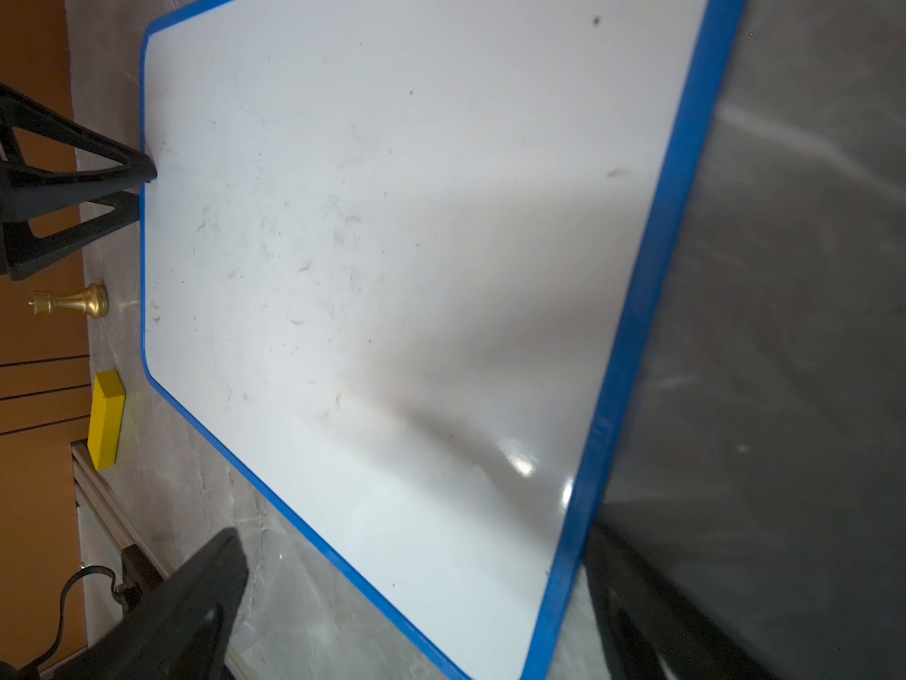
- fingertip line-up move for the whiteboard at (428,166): 0.3 centimeters right; 7.8 centimeters up
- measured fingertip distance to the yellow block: 34.5 centimeters
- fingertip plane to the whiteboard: 6.4 centimeters
